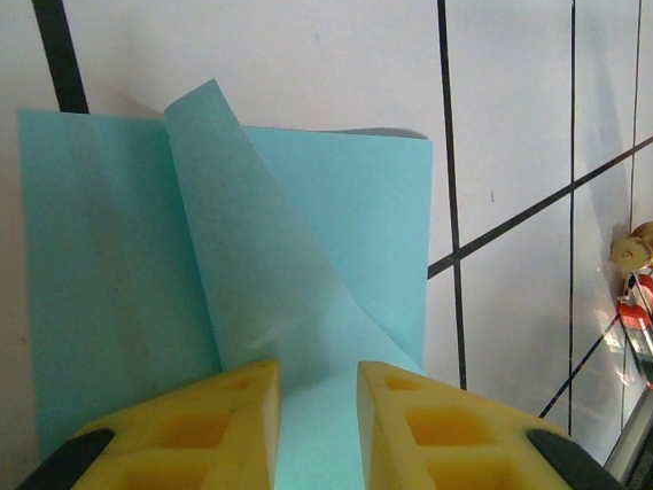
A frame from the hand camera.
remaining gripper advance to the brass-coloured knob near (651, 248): 0.15 metres
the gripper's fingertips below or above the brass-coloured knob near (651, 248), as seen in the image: below
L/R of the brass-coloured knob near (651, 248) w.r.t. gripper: right
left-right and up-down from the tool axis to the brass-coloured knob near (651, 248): right: 0.19 metres / down: 0.05 metres
